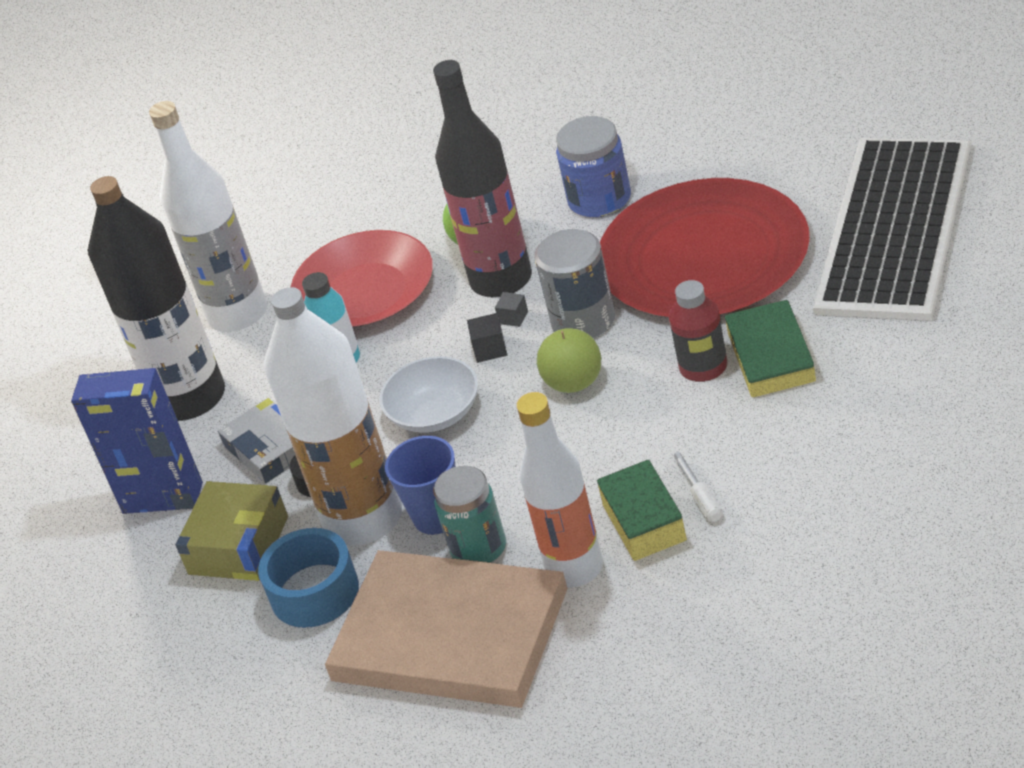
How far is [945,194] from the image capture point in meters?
2.513

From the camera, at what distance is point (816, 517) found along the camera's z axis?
2.217m

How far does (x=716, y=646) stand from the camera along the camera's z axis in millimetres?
2122

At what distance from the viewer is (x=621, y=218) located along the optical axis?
2596 millimetres

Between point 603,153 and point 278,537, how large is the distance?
0.604 meters

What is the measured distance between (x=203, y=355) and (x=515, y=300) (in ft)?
1.175

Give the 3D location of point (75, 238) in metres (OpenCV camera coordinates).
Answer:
(-0.556, -0.185, 2.805)

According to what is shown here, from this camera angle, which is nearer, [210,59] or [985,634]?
[985,634]

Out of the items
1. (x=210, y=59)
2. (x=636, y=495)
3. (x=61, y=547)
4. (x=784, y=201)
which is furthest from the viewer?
(x=210, y=59)

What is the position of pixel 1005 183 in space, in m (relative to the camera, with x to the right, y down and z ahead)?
(0.568, -0.231, 2.533)

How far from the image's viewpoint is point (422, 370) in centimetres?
246.1

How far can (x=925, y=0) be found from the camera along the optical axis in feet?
9.263

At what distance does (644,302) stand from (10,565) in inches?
29.82

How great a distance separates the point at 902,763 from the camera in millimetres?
1983

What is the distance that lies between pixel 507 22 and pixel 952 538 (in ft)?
3.678

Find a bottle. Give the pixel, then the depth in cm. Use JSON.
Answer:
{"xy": [152, 301], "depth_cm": 239.2}

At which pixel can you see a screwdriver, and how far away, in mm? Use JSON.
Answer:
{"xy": [700, 492], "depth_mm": 2249}

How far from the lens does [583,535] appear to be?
2.172 metres

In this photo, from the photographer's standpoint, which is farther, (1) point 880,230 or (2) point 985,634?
(1) point 880,230
